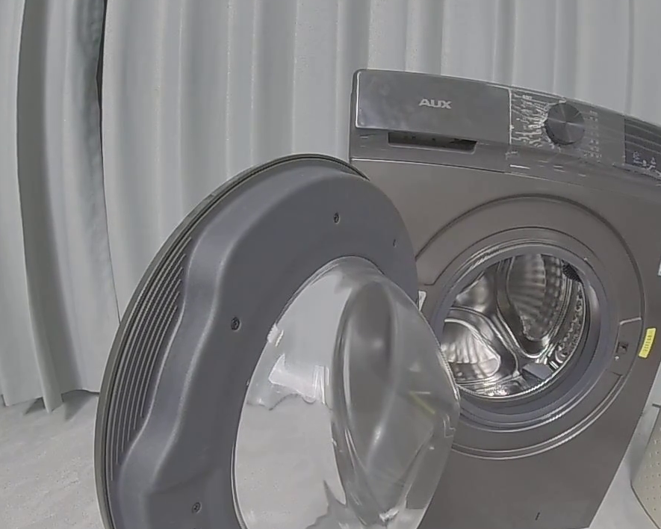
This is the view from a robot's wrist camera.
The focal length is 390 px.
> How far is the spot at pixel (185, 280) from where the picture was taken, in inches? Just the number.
8.9
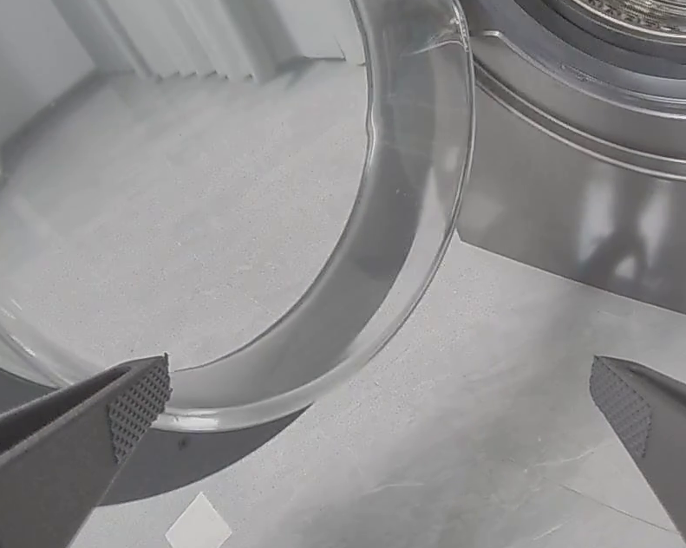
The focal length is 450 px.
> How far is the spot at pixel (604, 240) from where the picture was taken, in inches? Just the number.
17.0
